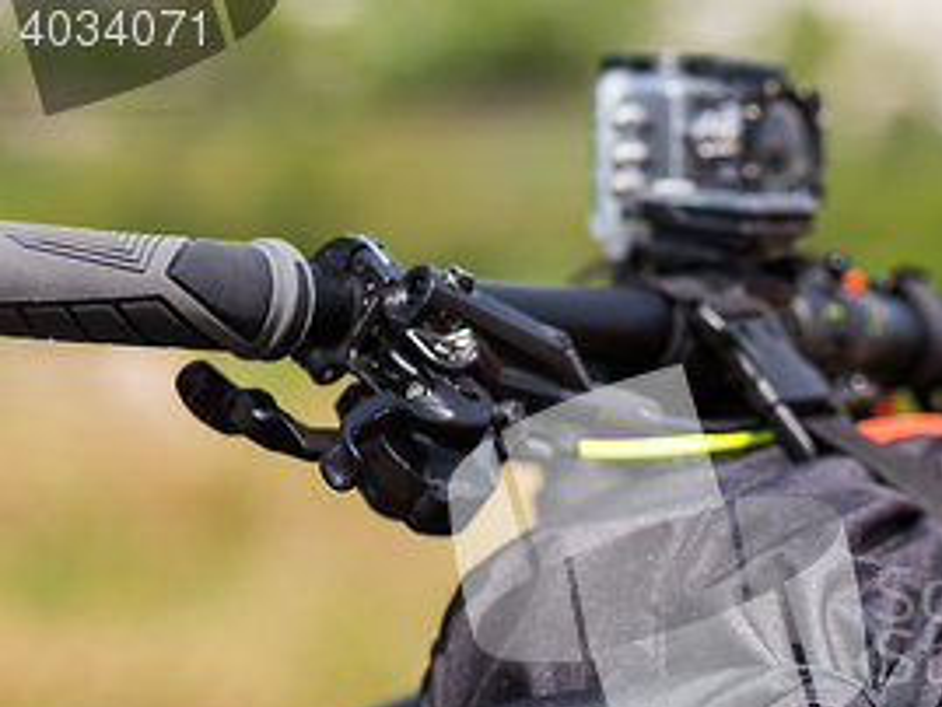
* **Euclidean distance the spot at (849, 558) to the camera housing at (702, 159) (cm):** 20.2
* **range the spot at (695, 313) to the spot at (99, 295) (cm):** 20.6
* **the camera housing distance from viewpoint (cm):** 99.8
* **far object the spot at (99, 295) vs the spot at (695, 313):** spot at (695, 313)
